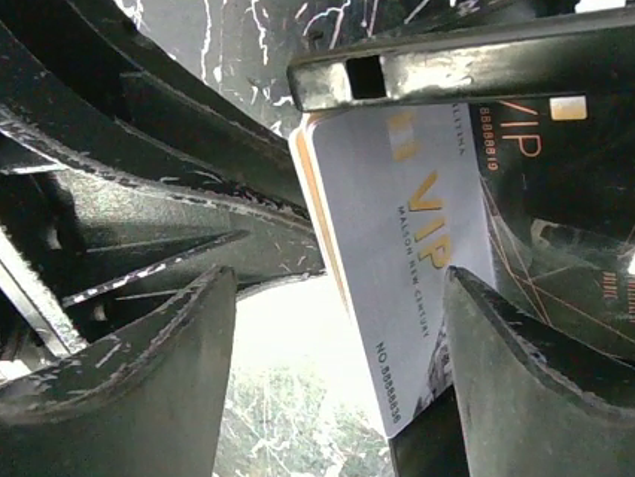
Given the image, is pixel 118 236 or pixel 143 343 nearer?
pixel 143 343

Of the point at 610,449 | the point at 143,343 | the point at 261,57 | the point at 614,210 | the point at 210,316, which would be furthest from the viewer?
the point at 261,57

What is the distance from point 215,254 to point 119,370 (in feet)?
0.25

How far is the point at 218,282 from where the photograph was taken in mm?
132

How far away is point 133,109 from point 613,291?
0.14 m

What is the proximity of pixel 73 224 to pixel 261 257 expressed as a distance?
48mm

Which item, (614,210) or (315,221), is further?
(614,210)

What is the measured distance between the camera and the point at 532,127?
14.4cm

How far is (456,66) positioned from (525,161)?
8.0 cm

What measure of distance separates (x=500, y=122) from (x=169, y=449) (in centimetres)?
10.9

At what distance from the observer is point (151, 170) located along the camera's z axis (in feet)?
0.44

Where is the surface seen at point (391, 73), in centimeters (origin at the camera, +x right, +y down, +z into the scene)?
(1.2, -2.6, 8.9)

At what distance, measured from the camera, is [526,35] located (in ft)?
0.24

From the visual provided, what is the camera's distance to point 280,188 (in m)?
0.18

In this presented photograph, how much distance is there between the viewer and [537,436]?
0.255 ft

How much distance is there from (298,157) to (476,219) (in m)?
0.07

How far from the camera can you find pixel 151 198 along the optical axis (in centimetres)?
14.3

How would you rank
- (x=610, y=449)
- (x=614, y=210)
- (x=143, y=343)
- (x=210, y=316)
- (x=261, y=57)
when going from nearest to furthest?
(x=610, y=449), (x=143, y=343), (x=210, y=316), (x=614, y=210), (x=261, y=57)

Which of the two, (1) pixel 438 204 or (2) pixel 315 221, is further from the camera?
(1) pixel 438 204

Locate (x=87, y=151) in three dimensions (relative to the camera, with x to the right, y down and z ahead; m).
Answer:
(-0.048, -0.018, 0.123)

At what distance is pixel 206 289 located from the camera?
125 mm

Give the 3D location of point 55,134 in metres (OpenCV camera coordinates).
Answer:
(-0.052, -0.021, 0.116)

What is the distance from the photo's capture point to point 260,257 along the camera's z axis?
162 millimetres
